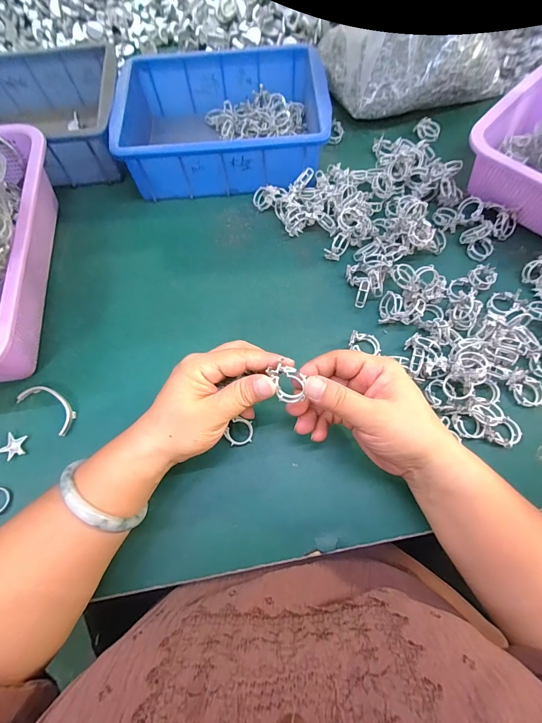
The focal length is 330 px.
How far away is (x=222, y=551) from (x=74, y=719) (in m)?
0.127

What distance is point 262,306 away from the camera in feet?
1.169

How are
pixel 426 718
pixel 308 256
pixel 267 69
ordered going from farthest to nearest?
pixel 267 69, pixel 308 256, pixel 426 718

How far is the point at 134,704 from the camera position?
153mm

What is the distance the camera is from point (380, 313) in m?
0.342

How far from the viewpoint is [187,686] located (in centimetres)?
15.8

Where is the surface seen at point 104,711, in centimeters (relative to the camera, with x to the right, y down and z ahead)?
(-7.9, 16.5, 15.4)

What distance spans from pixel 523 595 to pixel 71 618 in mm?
311

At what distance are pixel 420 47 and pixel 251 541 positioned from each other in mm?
574

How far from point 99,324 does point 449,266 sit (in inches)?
15.57

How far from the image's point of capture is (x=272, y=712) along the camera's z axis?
0.491 feet

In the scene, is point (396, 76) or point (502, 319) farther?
point (396, 76)

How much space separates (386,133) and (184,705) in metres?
0.587

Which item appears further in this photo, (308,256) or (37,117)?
(37,117)

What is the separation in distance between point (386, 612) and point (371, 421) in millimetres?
113

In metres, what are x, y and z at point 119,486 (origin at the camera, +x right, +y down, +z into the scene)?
(-0.105, 0.087, 0.226)

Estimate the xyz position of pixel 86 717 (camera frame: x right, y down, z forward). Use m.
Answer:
(-0.087, 0.168, 0.154)

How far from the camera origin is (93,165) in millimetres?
409

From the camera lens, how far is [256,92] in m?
0.440

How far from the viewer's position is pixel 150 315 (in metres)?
0.361

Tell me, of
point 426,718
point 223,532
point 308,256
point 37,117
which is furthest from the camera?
point 37,117

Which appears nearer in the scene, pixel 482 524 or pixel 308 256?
pixel 482 524

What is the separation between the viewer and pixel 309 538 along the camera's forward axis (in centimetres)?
27.0
